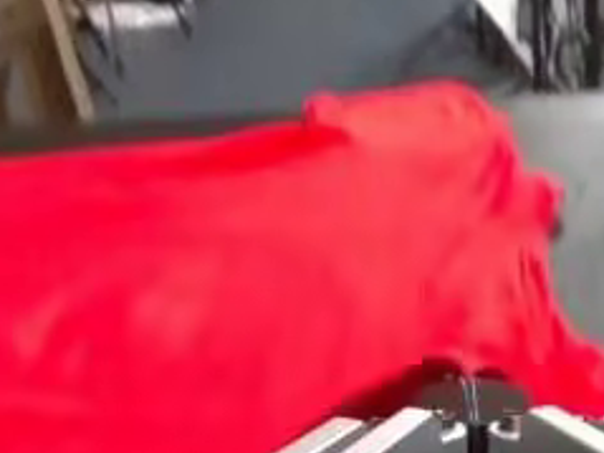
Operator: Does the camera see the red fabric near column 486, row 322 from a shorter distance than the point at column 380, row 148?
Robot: yes
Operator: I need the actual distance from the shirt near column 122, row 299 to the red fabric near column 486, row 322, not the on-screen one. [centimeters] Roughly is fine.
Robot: ~20 cm
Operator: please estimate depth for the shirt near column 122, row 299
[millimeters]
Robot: ~474 mm
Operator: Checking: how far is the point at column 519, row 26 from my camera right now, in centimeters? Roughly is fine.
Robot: ~318 cm
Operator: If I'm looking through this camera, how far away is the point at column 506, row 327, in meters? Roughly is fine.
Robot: ~0.39 m
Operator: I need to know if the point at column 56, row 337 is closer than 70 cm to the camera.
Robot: yes
